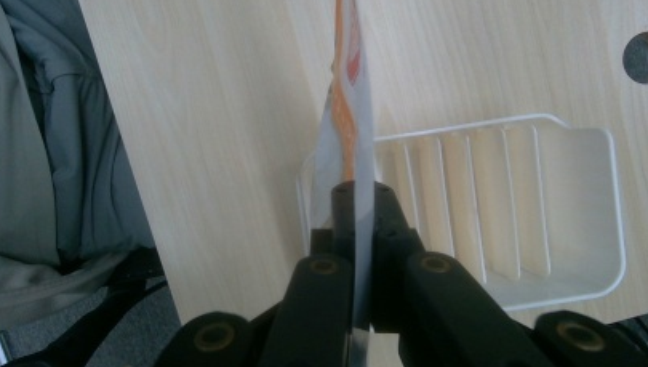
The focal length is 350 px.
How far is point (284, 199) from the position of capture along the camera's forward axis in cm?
34.0

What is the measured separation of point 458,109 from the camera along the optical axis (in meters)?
0.34

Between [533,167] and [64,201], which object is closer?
[533,167]

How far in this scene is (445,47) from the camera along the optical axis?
1.084 feet

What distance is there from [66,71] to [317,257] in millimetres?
403

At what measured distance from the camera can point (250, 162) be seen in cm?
33.8

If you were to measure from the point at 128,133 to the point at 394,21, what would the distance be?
276 mm

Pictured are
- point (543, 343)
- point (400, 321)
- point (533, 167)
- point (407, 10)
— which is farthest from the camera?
point (407, 10)

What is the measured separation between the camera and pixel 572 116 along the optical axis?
33.5cm

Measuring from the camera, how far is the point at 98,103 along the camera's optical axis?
383mm

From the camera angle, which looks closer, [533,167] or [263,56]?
[533,167]

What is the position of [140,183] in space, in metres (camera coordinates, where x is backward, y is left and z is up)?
(-0.336, 0.178, 0.000)

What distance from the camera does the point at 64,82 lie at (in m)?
0.36

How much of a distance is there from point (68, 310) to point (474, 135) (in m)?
1.00

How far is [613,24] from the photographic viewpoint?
0.33m

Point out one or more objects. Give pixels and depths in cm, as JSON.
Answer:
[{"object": "slatted basket", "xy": [580, 225], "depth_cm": 28.0}, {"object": "table", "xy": [647, 56], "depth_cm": 33.3}]

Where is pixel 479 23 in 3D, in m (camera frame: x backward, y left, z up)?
(-0.329, -0.148, 0.153)

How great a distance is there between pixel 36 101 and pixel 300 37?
0.29 meters
